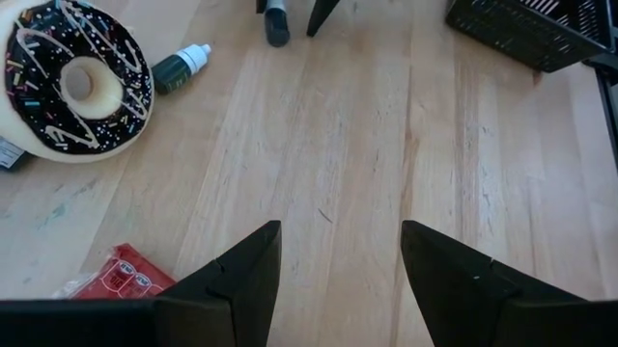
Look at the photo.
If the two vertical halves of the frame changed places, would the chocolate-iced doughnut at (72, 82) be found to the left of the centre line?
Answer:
no
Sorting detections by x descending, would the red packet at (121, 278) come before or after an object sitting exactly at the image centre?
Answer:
after
